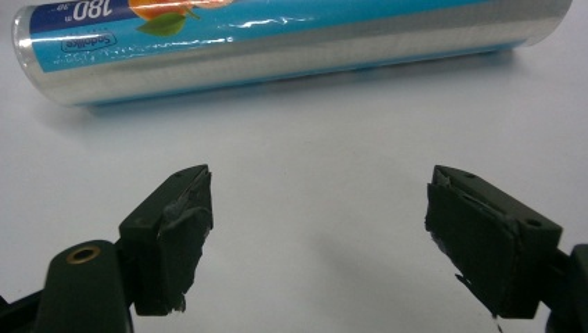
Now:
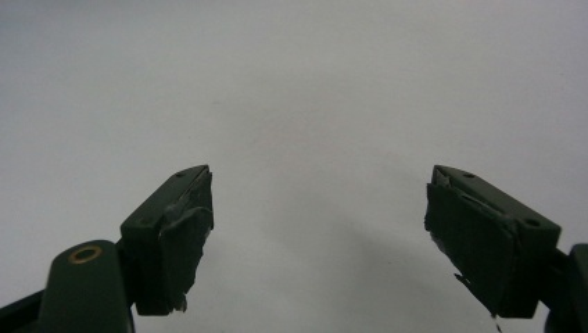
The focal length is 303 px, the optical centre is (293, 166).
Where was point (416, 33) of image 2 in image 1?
[500, 88]
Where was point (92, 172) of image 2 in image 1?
hidden
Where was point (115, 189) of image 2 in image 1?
[220, 215]
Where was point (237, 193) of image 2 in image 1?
[330, 230]
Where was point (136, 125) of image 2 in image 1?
[238, 158]
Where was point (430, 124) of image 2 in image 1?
[516, 179]
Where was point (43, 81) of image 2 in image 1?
[158, 111]
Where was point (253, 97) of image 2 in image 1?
[343, 140]
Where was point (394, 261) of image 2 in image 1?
[484, 314]
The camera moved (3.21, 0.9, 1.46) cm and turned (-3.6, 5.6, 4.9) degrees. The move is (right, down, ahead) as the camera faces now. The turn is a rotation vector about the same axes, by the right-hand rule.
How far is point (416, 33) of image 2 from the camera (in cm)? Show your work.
Same point in image 1: (500, 88)
Lens distortion: small
Without the rotation = (500, 88) rotated by (3.6, -5.6, -4.9) degrees = (455, 57)
Shift in x = 455 - 416 = 39 px
Pixels from centre = 455 - 293 = 162 px
Depth = (focal length * move right - pixels from centre * move ahead) / shift = (303 * 3.21 - 162 * 1.46) / 39 = (972.63 - 236.52) / 39 = 736.11 / 39 = 18.9 cm
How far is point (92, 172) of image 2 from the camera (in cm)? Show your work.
Same point in image 1: hidden, so can't triangulate
Estimated depth ~ 14.6 cm
